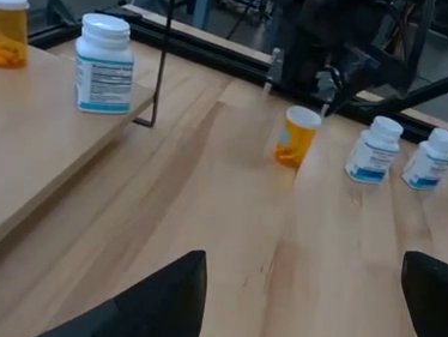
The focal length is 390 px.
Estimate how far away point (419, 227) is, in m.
0.492
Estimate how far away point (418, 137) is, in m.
0.694
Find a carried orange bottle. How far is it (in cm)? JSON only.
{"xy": [303, 120], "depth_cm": 48.2}
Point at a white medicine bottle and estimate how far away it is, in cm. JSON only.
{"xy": [434, 158], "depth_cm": 53.5}
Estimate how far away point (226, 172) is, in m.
0.455
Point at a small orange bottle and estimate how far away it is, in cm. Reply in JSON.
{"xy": [0, 1], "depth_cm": 35.3}
